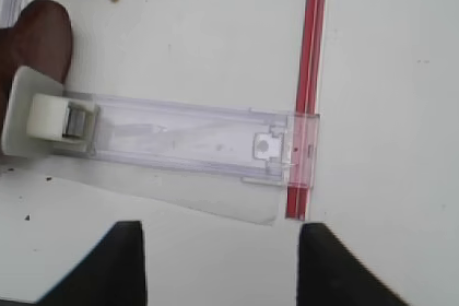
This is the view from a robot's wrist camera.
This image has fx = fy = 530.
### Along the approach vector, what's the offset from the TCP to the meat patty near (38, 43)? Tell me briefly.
Approx. 13.9 cm.

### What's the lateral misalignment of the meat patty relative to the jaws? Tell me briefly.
8.2 cm to the left, more or less.

